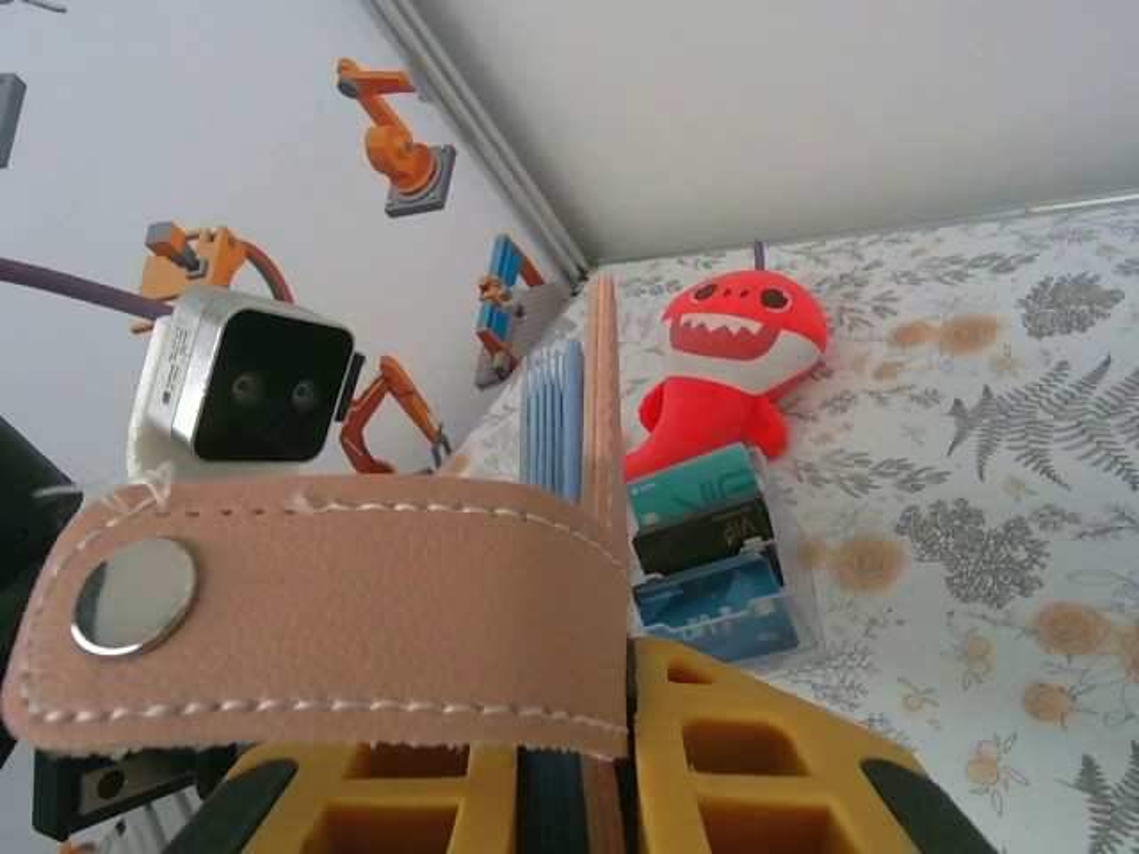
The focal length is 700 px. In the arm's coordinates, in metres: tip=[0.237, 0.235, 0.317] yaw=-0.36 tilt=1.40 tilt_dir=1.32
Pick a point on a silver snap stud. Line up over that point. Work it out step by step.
Silver snap stud: at (134, 596)
Where the gripper would land: below the picture
Offset right in the picture ≈ -0.007 m
Offset up in the picture ≈ -0.019 m (as if seen from straight overhead; perspective puts the point's pixel above the landing spot)
Picture right, in the arm's axes = (cos(yaw), sin(yaw)) = (cos(-0.36), sin(-0.36)) = (0.936, -0.352)
Picture up, in the arm's axes = (-sin(yaw), cos(yaw)) = (0.352, 0.936)
Move = offset right · picture right + offset up · picture up = -0.007 · (0.936, -0.352) + (-0.019) · (0.352, 0.936) = (-0.013, -0.015) m
Target = tip + move = (0.237, 0.235) + (-0.013, -0.015) = (0.224, 0.220) m
Length of the move = √((-0.013)² + (-0.015)²) = 0.01985 m
Already lined up (within 0.02 m)? 0.01985 < 0.02, so yes
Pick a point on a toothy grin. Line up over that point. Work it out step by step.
Toothy grin: at (739, 356)
Where the gripper would land: below the picture
Offset right in the picture ≈ 0.002 m
Offset up in the picture ≈ 0.381 m
Picture right, in the arm's axes = (cos(yaw), sin(yaw)) = (cos(-0.36), sin(-0.36)) = (0.936, -0.352)
Picture up, in the arm's axes = (-sin(yaw), cos(yaw)) = (0.352, 0.936)
Move = offset right · picture right + offset up · picture up = 0.002 · (0.936, -0.352) + 0.381 · (0.352, 0.936) = (0.136, 0.356) m
Target = tip + move = (0.237, 0.235) + (0.136, 0.356) = (0.373, 0.591) m
Length of the move = √(0.136² + 0.356²) = 0.381 m
Already lined up (within 0.02 m)? 0.381 ≥ 0.02, so no
